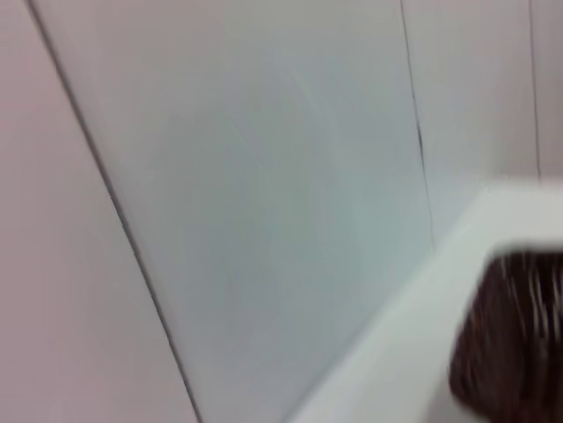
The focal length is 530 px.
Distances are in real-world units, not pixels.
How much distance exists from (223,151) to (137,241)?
96 mm

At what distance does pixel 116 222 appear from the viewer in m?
0.36

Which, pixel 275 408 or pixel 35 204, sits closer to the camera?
pixel 35 204

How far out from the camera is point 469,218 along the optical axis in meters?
0.81

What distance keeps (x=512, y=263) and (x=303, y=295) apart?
0.24 meters

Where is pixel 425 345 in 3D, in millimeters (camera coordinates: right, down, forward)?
(163, 144, 589)

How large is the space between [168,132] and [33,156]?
9.2 centimetres

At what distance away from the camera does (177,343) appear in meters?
0.41

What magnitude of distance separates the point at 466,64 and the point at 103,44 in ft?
1.65

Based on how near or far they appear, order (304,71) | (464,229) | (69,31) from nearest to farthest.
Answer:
(69,31) → (304,71) → (464,229)

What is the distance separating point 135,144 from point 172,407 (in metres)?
0.21

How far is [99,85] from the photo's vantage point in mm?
330

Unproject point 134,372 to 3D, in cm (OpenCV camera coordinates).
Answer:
(-10.2, 11.4, 39.0)

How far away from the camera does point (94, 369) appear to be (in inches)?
14.38

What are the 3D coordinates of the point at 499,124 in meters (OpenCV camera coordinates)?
(0.333, -0.133, 0.806)

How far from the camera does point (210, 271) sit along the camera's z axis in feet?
1.39

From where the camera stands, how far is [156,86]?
35.7 cm

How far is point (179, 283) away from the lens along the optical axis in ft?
1.32

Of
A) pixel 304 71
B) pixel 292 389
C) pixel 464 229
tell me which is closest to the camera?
pixel 304 71

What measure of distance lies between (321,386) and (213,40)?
0.36 m

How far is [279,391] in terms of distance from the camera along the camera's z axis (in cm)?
52.2

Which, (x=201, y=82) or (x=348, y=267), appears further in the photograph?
(x=348, y=267)

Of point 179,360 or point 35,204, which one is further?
point 179,360
